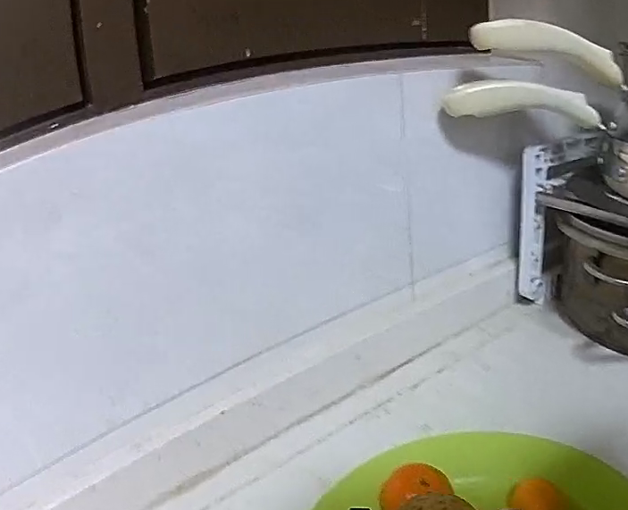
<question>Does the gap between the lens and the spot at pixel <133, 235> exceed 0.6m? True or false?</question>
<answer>False.</answer>
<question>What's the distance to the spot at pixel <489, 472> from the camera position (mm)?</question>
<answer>Roughly 316mm.</answer>
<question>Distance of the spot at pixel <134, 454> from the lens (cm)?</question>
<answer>Roughly 34.5cm.</answer>
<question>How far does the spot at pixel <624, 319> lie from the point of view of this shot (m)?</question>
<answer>Roughly 0.360m.</answer>
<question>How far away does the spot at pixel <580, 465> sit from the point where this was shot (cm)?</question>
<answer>Roughly 29.6cm.</answer>
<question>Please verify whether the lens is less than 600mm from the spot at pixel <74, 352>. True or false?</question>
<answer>True.</answer>
